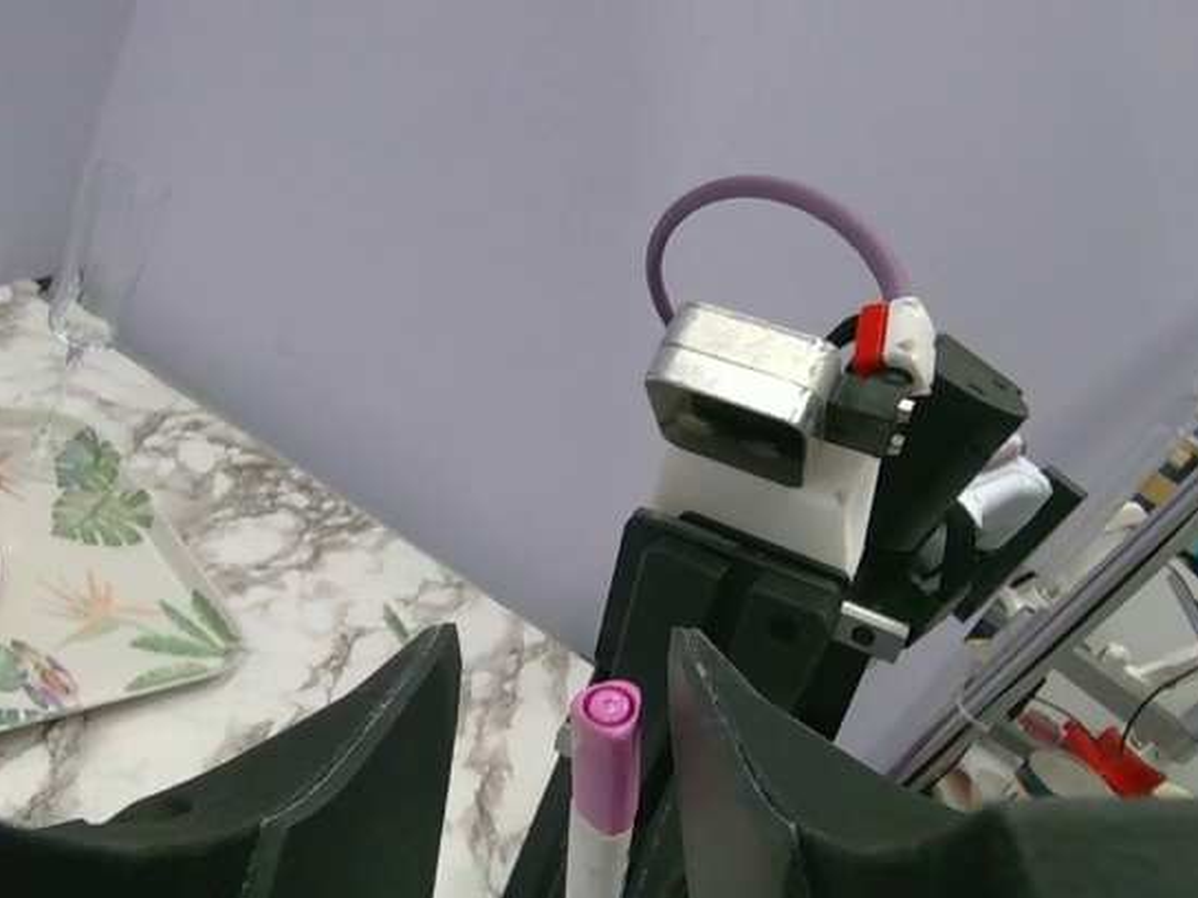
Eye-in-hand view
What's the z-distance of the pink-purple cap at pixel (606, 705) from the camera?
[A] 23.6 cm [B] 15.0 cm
[B]
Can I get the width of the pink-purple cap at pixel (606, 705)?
1.2 cm
